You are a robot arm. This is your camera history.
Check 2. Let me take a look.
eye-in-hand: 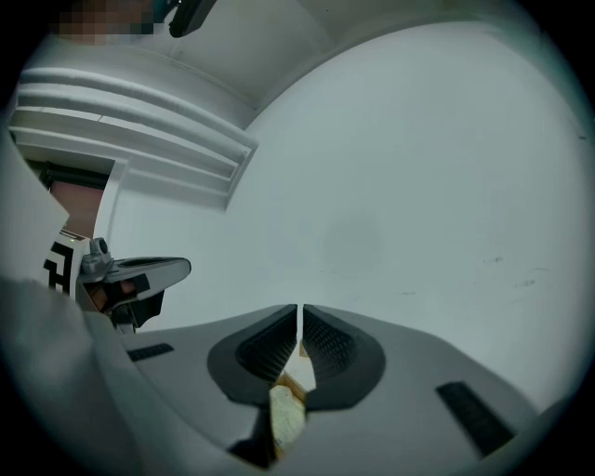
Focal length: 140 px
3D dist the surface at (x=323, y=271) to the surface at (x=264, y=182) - 55.7 cm
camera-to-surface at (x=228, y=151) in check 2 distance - 85.5 cm
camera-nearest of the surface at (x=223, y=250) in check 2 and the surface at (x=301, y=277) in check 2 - The surface at (x=301, y=277) in check 2
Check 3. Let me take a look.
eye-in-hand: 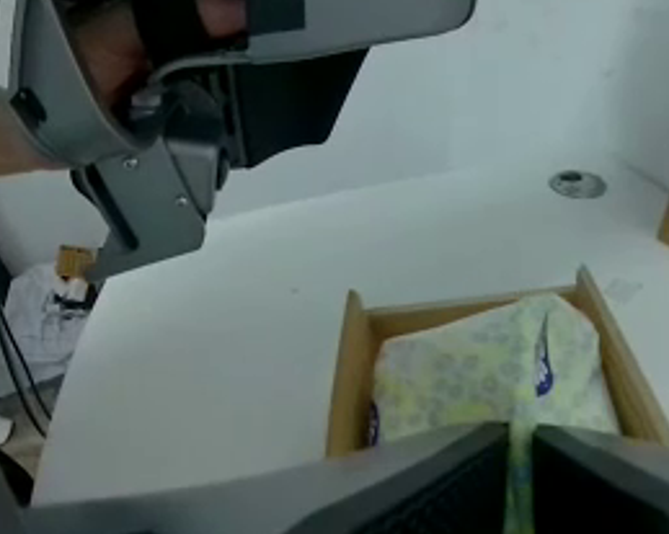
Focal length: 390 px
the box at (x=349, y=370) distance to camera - 16.4 cm
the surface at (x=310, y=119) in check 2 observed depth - 53.3 cm
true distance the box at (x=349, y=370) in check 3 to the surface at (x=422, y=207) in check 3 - 25.7 cm
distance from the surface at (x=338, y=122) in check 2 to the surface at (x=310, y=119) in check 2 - 17.4 cm
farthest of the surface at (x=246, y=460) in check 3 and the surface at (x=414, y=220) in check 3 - The surface at (x=414, y=220) in check 3
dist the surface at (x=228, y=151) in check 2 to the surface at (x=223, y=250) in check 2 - 72.9 cm
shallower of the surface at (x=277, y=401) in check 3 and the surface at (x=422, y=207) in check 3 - The surface at (x=277, y=401) in check 3
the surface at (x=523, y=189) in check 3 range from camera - 37.3 cm
